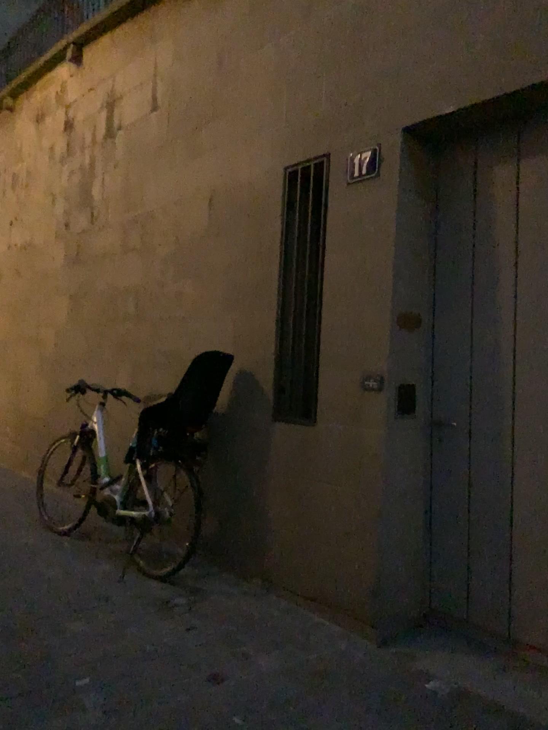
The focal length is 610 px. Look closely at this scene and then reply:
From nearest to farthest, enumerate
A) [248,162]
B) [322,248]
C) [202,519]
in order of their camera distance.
[322,248], [202,519], [248,162]

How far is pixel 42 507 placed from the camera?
15.0 feet

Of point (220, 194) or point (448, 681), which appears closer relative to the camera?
point (448, 681)

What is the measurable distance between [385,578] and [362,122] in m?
2.20

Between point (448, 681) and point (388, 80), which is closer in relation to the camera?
point (448, 681)

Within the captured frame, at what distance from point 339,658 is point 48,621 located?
4.56 feet

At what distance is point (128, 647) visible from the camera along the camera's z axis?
267cm

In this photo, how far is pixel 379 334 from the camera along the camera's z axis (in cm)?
285

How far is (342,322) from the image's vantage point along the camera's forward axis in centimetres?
298

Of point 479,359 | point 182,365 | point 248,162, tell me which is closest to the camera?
point 479,359

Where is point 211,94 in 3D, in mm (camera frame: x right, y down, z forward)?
(-403, -1721, 3977)

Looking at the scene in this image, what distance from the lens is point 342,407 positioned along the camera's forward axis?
9.73 feet

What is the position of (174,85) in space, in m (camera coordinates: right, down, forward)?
(-0.71, -1.95, 4.36)

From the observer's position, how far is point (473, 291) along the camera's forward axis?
2.77 metres

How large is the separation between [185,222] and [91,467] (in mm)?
1759

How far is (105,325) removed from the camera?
489 cm

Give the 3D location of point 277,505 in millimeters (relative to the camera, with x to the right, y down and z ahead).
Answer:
(22, 796, 3273)

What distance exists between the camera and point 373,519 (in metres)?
2.80

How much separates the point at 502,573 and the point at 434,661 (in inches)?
18.9

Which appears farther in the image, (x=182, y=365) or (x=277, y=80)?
(x=182, y=365)

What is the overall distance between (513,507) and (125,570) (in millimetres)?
2154

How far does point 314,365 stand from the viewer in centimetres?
316

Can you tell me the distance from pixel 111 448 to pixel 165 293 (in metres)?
1.36
